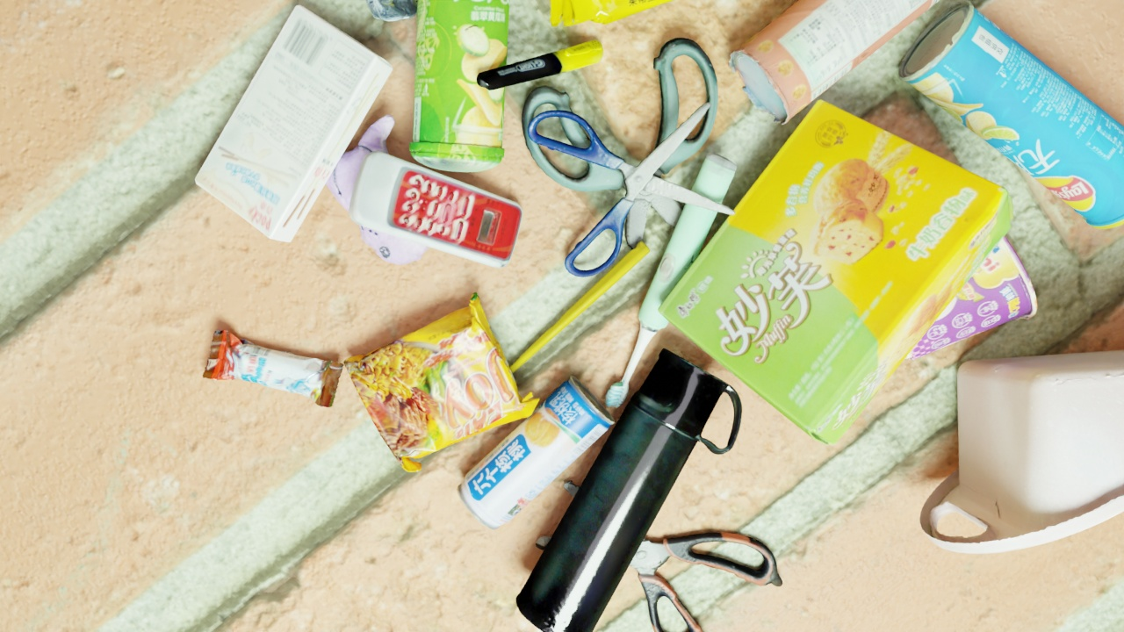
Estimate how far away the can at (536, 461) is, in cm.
66.5
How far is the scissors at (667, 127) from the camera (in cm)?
63.7
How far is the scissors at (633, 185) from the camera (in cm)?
62.2
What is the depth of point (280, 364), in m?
0.64
